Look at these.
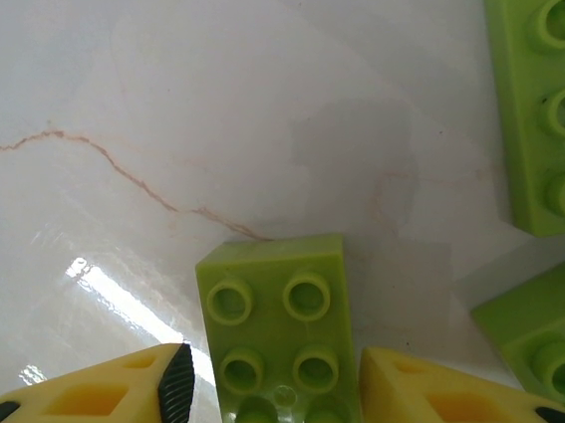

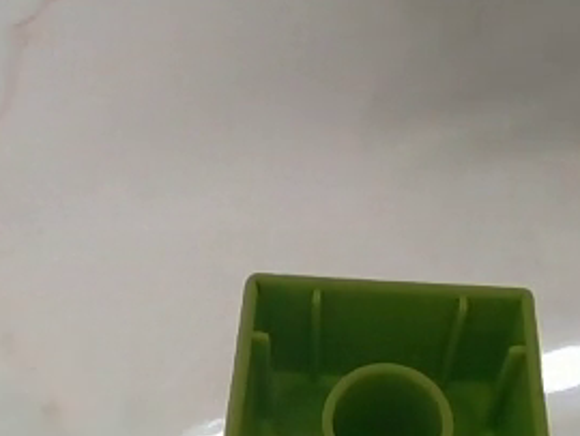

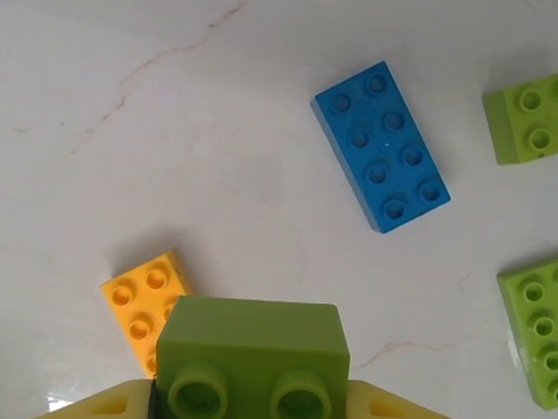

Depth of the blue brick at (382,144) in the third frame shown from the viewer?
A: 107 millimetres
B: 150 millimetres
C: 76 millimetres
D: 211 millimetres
D

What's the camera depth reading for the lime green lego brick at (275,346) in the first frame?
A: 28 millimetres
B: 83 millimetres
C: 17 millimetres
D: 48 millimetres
B

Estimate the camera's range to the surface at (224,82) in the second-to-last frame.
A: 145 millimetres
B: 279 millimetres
A

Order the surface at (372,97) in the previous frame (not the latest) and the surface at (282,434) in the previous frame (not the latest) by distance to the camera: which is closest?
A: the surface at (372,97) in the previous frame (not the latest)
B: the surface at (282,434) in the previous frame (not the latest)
B

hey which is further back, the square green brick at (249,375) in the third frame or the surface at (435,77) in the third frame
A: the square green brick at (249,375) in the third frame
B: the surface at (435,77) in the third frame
B

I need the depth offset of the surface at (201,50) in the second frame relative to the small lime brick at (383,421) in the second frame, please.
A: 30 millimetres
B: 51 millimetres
B

